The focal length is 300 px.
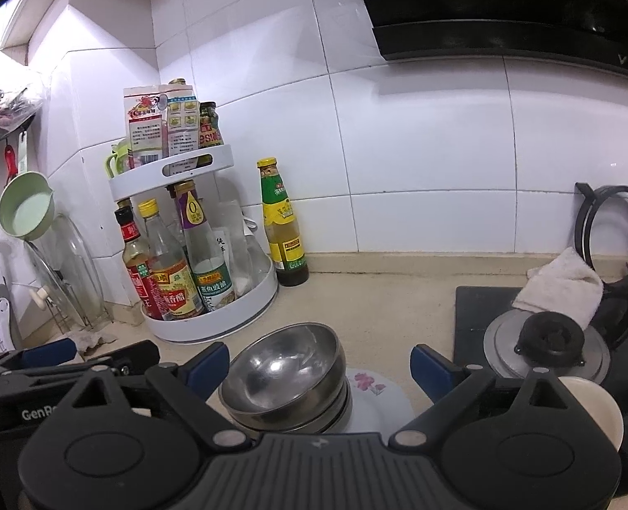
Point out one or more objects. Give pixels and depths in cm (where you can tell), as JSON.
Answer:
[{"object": "cream bowl", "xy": [598, 410]}, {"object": "counter", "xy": [383, 303], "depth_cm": 52.4}, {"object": "flowered plate", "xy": [374, 396], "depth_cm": 29.9}, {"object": "black stove", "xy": [474, 311], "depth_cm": 43.9}]

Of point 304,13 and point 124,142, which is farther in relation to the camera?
point 304,13

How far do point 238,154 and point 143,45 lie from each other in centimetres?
43.1

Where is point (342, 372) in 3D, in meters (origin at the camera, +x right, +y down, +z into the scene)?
(0.023, 0.095, 0.234)

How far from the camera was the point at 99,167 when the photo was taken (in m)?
0.521

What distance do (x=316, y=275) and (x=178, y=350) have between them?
12.95 inches

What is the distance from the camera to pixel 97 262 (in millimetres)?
585

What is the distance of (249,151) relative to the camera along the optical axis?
0.638 m

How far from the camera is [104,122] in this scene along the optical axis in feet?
1.693

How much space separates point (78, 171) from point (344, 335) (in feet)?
2.087

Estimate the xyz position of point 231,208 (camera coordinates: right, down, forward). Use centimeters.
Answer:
(-14.5, -8.3, 52.4)

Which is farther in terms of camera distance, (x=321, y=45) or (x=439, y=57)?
(x=321, y=45)

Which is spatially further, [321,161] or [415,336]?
[321,161]

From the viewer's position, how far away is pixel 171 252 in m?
0.456

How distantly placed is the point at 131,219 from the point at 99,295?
282 millimetres

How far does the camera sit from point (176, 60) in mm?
598

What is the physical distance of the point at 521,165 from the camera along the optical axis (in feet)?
1.422

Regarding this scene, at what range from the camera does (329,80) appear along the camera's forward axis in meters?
0.509
